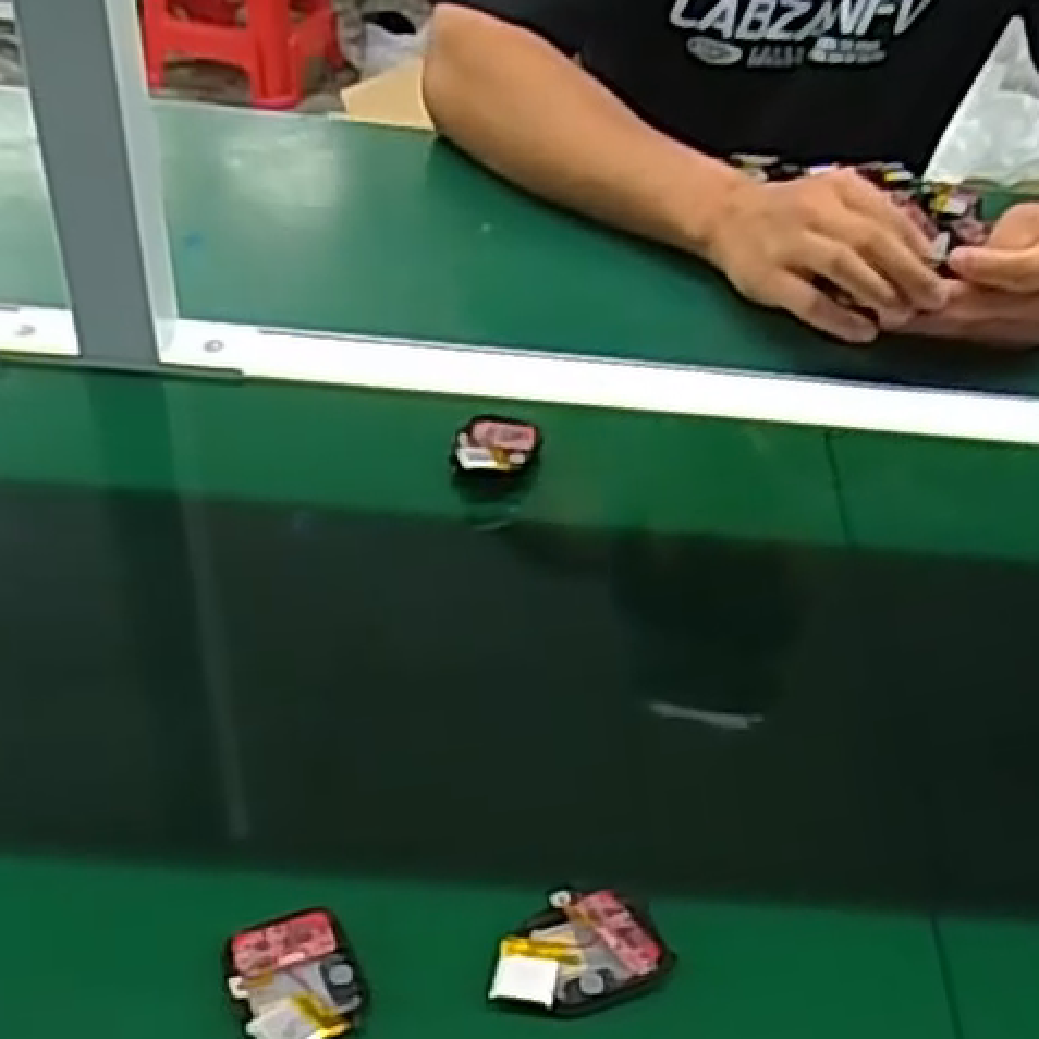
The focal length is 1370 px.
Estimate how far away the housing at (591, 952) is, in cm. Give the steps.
Endpoints: (495, 957), (672, 957)
Real span ≈ 5.7 cm
Span in pixels = 672 - 495 = 177 px
Distance from the camera = focal length · real span / span in pixels = 1370 · 5.7 / 177 = 44.1 cm
